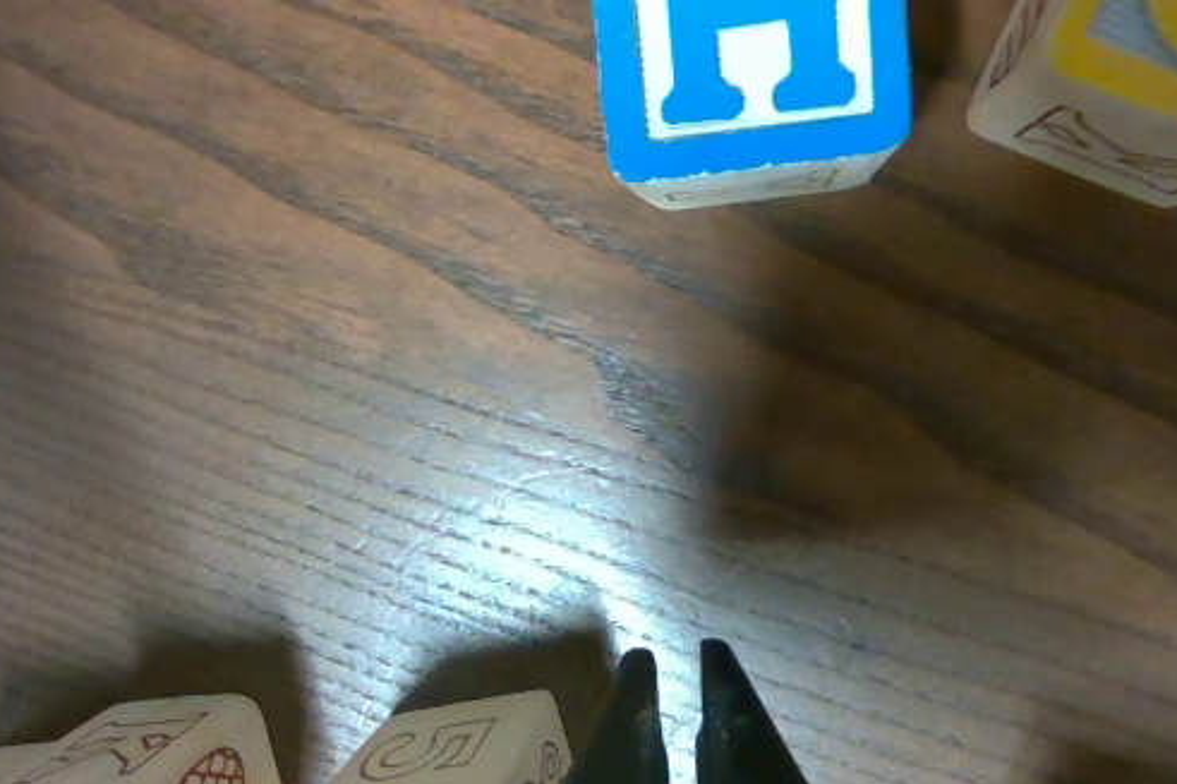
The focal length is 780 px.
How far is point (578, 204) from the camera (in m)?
0.110
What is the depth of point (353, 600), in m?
0.126
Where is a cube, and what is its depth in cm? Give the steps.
Pixel: (751, 85)
Opposite edges: (602, 104), (909, 104)
Span in pixels = 909 - 602 = 307 px
True span ≈ 3.0 cm
Depth = focal length · true span / span in pixels = 780 · 3.0 / 307 = 7.6 cm
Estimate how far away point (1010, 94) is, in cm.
8.3
